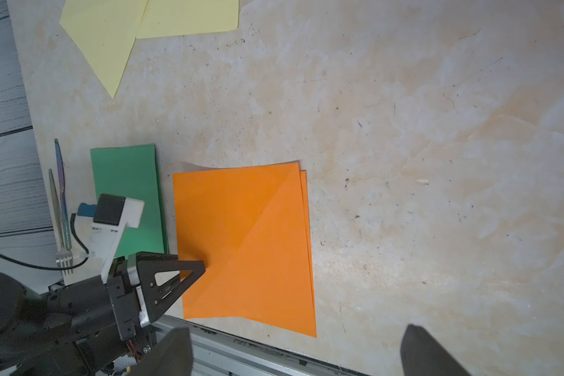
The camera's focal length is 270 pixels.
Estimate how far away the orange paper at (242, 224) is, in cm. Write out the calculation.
True size ≈ 19.3 cm
Endpoints: (239, 168), (248, 318)
Size in pixels = √((248 - 239)² + (318 - 168)²) = 150 px
Depth = focal length × true size / size in pixels = 270 × 19.3 / 150 = 34.7 cm
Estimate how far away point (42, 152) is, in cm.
59.1
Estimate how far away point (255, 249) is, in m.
0.35
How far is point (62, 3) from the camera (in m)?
0.47
